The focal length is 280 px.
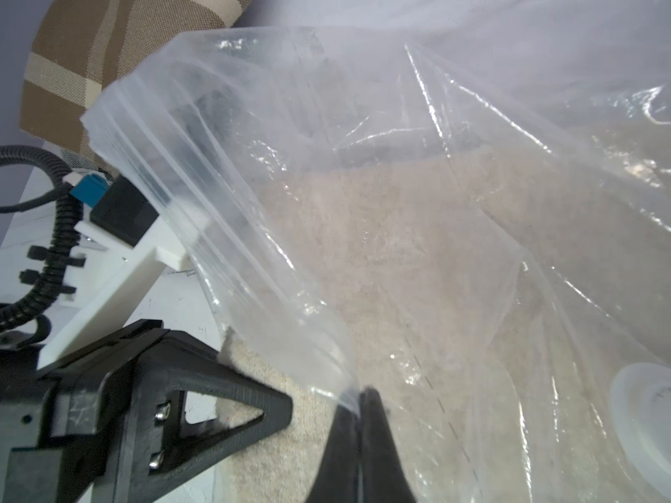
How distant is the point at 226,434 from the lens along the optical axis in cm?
15.1

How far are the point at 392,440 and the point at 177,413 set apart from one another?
0.125 m

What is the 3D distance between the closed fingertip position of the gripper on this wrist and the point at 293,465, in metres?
0.095

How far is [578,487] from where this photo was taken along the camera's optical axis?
6.34 inches

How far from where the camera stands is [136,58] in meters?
0.339

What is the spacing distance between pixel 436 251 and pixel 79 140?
17.48 inches

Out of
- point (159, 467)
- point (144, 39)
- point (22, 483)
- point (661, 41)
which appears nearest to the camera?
point (22, 483)

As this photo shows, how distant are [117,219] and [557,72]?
366 millimetres

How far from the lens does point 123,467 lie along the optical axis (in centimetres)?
12.8

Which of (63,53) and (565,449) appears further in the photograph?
(63,53)

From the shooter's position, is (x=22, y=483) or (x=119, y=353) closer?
(x=22, y=483)

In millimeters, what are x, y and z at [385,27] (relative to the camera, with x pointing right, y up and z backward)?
(59, 240, -318)

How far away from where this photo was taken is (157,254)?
167 mm

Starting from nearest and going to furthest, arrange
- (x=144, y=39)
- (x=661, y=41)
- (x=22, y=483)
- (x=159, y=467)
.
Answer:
1. (x=22, y=483)
2. (x=159, y=467)
3. (x=661, y=41)
4. (x=144, y=39)

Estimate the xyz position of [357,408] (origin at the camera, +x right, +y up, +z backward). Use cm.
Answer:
(0.7, -4.4, -8.5)

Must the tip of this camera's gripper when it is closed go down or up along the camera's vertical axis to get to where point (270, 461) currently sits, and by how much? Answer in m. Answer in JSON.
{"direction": "down", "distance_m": 0.061}

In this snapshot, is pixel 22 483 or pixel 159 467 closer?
pixel 22 483

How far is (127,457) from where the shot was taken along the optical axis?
129 millimetres

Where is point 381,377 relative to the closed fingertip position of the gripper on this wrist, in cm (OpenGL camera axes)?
(2.6, -3.7, -11.3)

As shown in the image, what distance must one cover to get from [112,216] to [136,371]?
73 mm

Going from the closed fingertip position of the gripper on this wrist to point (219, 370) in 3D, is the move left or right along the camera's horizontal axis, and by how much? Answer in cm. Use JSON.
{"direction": "left", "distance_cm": 7.0}

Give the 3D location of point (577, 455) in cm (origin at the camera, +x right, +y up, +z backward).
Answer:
(15.3, -12.0, -16.6)

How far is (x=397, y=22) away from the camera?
0.315 meters

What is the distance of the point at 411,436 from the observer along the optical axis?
0.634ft

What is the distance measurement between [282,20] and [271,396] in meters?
0.412

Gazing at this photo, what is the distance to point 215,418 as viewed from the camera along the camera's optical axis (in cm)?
16.4

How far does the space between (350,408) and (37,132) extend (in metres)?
0.515
